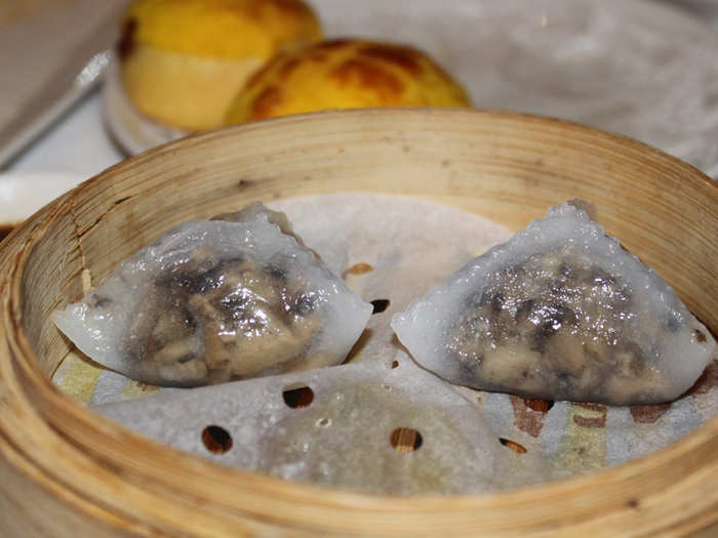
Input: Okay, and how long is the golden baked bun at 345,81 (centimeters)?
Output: around 6.7 cm
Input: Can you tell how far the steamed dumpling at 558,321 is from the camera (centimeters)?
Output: around 27.5 cm
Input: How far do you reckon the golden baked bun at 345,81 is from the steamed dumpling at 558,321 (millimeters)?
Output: around 150 mm
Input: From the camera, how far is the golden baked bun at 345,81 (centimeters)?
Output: around 39.9 cm
